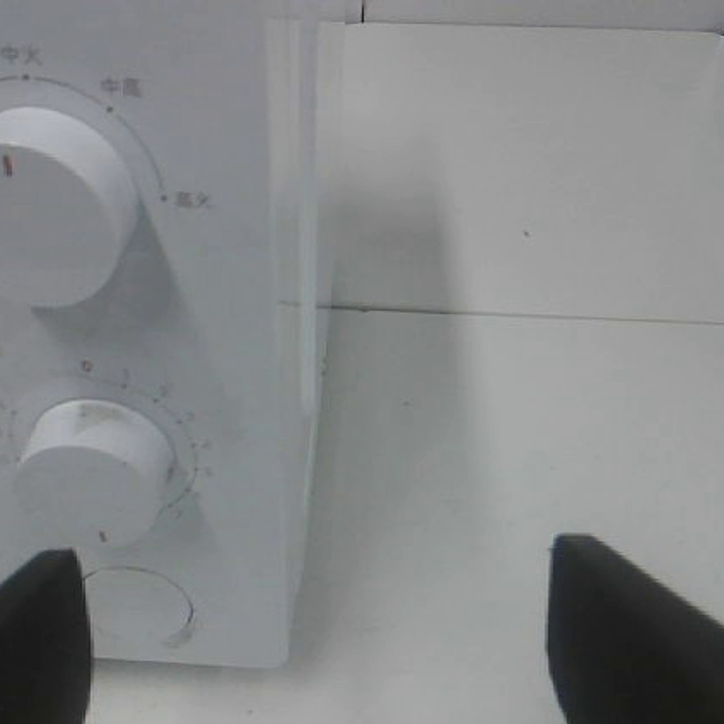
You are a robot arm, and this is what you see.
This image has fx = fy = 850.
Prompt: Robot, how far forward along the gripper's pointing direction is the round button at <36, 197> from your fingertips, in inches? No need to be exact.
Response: About 3 inches.

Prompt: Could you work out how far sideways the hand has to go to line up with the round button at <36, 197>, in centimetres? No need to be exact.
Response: 5 centimetres left.

